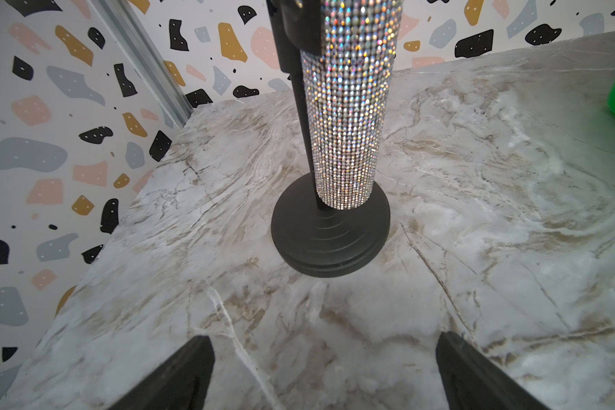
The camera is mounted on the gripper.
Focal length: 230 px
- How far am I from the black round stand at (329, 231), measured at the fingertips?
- approximately 9.9 centimeters
